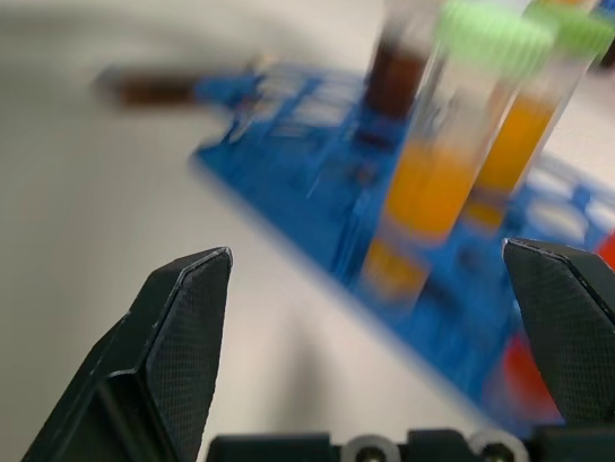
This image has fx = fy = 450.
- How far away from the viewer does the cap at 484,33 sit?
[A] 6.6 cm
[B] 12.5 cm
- [B]
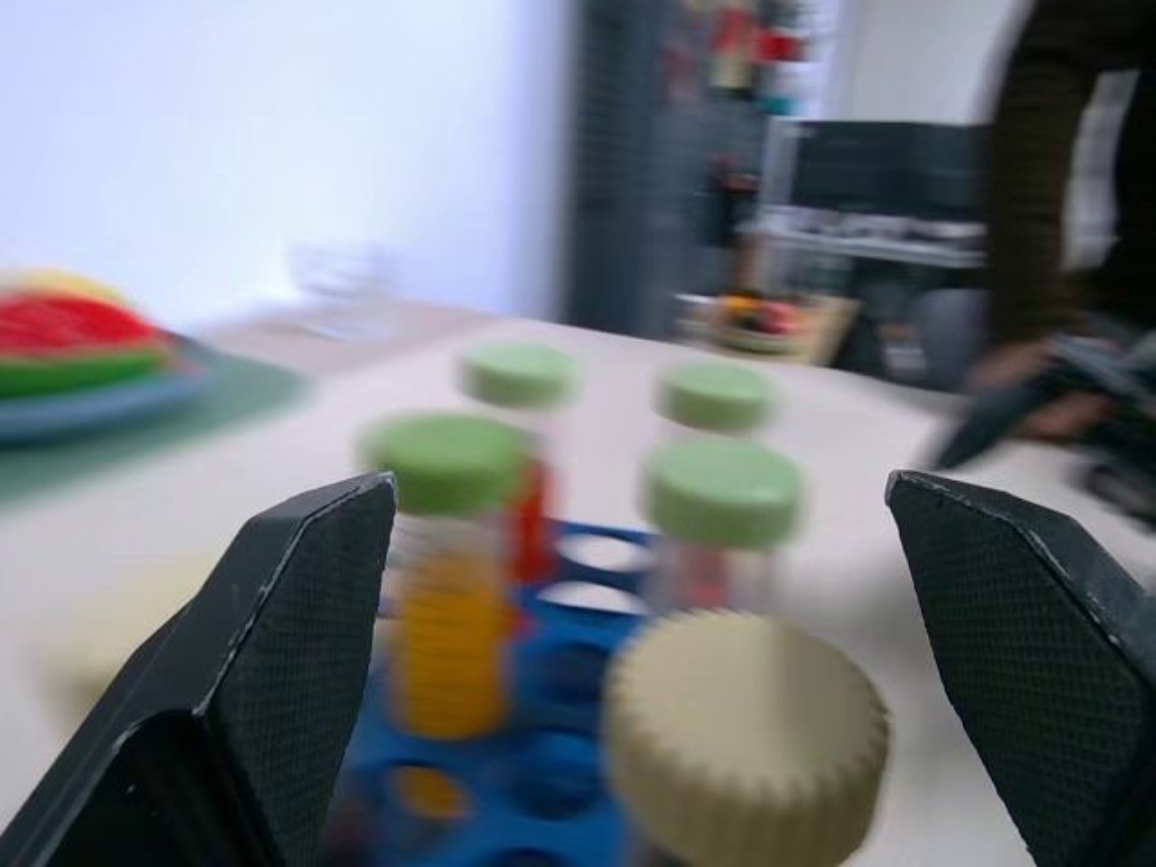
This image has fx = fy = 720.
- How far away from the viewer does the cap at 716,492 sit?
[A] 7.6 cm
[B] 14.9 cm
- [B]
